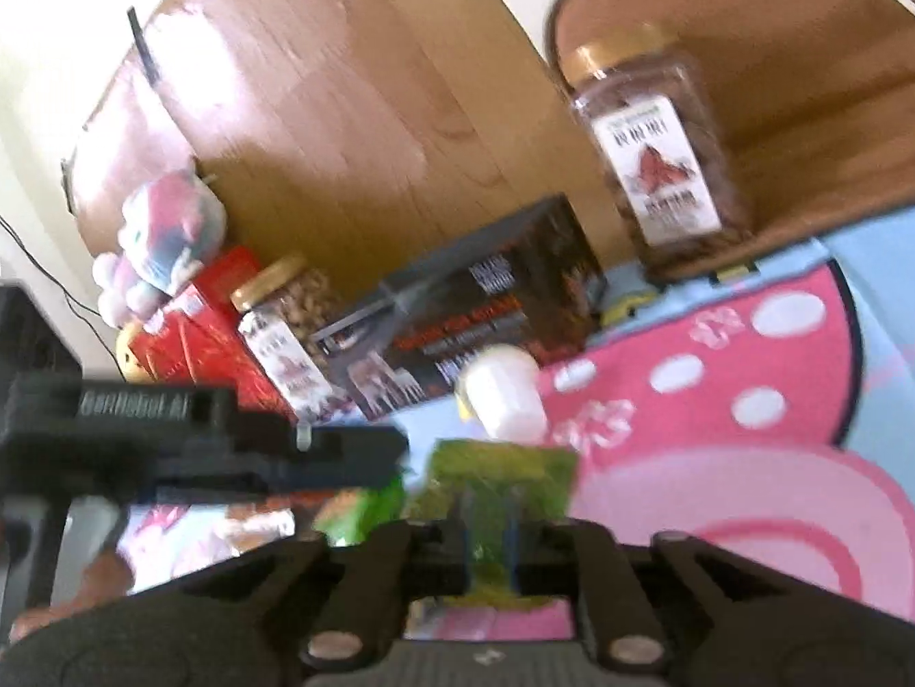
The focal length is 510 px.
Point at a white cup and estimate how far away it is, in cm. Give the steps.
Pixel: (496, 385)
Edges: (461, 403), (538, 391)
Size in pixels = sqrt((538 - 461)**2 + (403 - 391)**2) = 78 px
True size ~ 4.3 cm
Distance from the camera = focal length * true size / size in pixels = 510 * 4.3 / 78 = 28.1 cm
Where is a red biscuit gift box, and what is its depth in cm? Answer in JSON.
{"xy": [191, 342], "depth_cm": 50.4}
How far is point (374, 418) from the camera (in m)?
0.41
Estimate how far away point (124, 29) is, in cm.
41.7
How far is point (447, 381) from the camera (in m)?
0.35
